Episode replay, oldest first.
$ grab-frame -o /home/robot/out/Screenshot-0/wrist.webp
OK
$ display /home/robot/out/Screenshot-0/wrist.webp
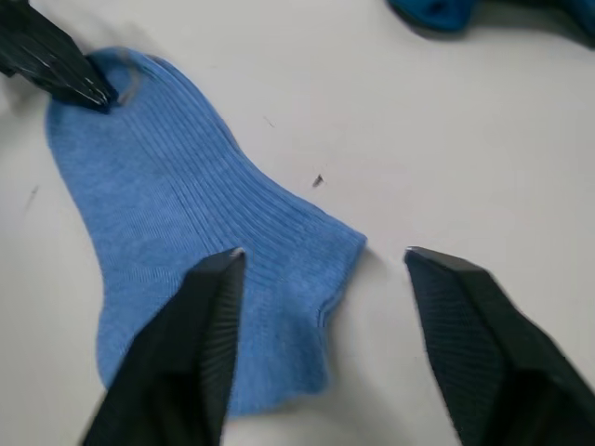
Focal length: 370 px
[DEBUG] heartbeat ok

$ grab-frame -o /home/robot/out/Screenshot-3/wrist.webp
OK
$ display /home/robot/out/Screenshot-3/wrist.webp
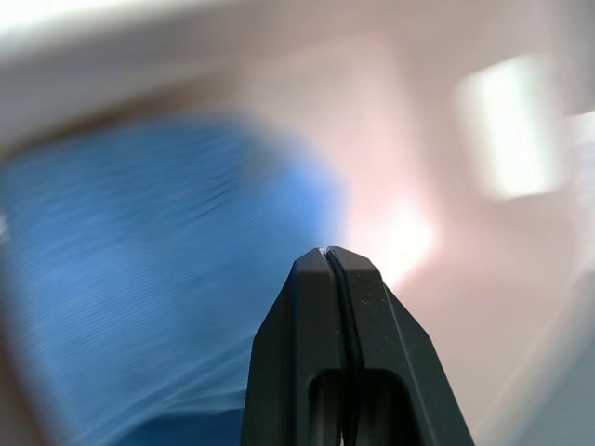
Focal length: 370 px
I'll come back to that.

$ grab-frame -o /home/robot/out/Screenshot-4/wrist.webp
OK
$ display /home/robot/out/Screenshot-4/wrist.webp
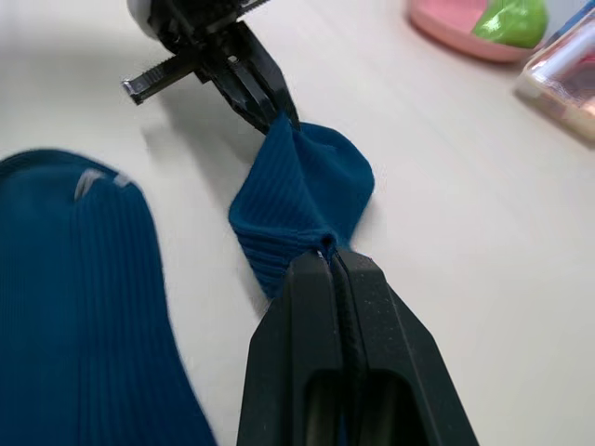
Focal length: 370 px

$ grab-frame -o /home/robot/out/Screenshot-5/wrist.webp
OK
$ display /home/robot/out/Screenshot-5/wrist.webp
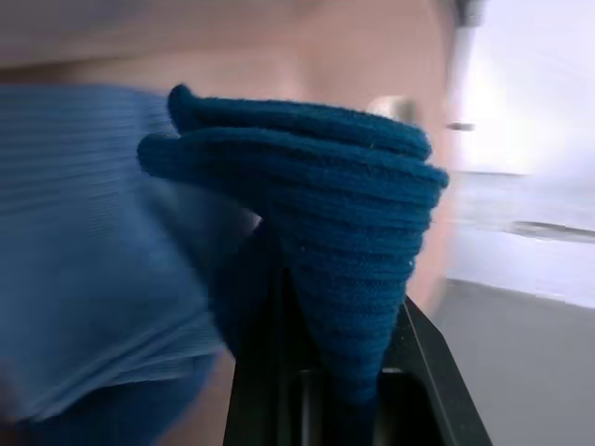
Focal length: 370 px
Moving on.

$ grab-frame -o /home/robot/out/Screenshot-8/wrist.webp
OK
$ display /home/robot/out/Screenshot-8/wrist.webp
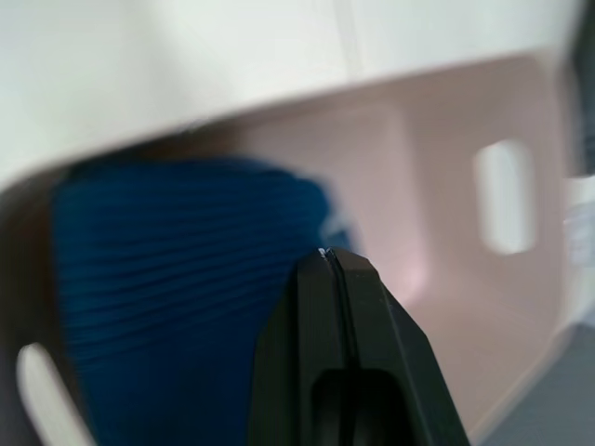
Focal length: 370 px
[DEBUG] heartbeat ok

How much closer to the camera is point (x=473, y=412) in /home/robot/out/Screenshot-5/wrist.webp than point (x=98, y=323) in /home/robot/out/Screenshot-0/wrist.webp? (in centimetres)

9.4 centimetres

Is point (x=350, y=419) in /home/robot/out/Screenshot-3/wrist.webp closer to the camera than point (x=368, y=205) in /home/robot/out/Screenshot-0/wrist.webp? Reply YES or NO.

YES

